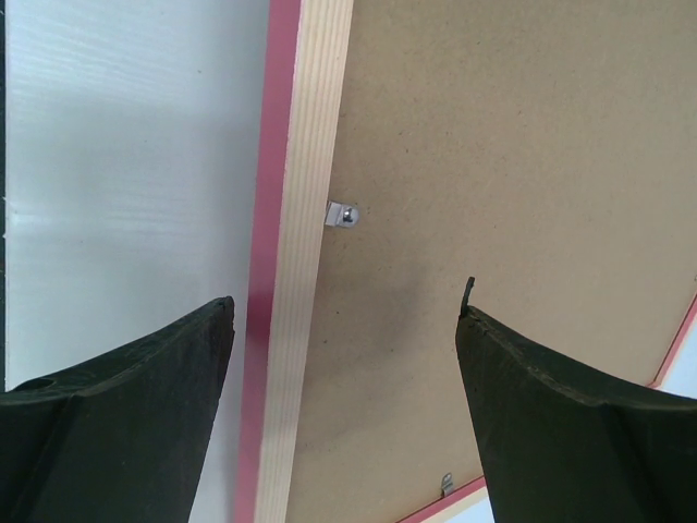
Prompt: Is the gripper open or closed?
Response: Open

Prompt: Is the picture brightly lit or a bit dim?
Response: A bit dim

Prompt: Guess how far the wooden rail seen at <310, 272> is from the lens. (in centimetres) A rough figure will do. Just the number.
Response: 14

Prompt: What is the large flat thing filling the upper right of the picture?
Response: A brown board

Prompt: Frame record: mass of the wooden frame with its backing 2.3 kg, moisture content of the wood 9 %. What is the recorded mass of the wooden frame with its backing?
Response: The recorded mass of the wooden frame with its backing is 2.3 kg.

